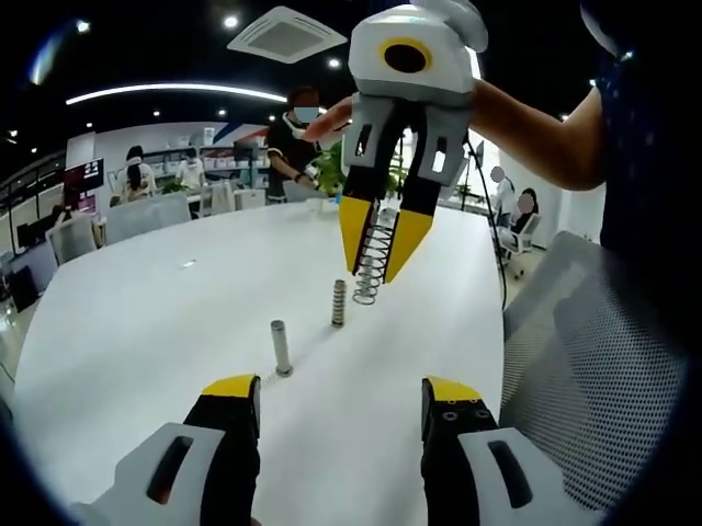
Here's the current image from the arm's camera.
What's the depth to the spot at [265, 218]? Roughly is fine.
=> ~91 cm
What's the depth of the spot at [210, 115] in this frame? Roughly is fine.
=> ~327 cm
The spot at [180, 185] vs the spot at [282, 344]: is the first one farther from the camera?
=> yes
